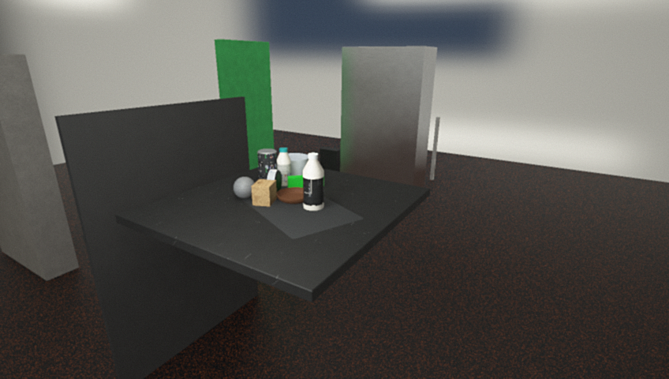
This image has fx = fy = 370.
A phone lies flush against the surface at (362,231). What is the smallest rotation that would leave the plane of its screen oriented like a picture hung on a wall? 90 degrees
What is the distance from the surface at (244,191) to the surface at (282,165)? 8 inches
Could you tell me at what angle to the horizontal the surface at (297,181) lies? 88 degrees
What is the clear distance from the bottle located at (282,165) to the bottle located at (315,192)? 8 inches
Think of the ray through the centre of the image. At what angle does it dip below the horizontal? 19 degrees
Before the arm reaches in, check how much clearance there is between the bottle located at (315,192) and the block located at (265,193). 4 inches
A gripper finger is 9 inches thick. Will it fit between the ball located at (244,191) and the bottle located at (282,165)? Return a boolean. false
